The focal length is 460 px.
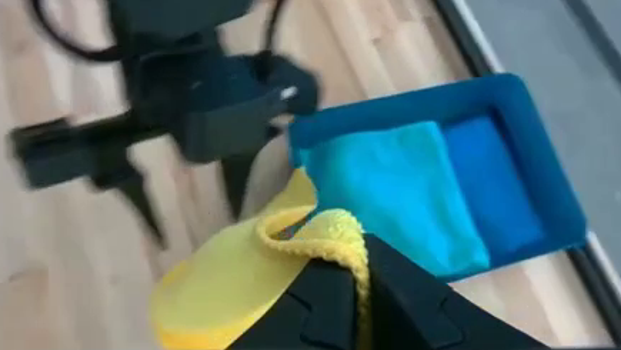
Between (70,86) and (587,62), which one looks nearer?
(70,86)

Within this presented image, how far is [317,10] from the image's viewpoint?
22.09 inches

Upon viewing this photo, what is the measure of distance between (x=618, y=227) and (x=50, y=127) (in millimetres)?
1608

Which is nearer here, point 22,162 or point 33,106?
point 22,162

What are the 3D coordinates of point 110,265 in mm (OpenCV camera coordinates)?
(-190, 86, 445)

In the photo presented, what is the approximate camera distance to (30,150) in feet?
0.764

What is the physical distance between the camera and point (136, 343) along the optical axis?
1.397 feet

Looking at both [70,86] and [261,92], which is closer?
[261,92]

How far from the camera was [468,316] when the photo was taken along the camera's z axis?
67mm

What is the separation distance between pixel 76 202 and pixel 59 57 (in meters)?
0.167

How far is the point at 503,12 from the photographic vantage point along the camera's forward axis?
164.1cm

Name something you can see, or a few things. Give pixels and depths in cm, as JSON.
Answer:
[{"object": "blue towel", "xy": [491, 180], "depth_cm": 47.4}, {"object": "teal towel", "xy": [394, 196], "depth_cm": 44.4}]

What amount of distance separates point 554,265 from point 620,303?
7.3cm

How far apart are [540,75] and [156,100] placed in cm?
161.1

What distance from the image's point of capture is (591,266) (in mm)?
477

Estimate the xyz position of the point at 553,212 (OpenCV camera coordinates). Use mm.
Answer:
(236, 36, 444)

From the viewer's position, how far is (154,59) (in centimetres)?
24.8

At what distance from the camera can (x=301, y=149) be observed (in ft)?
1.534
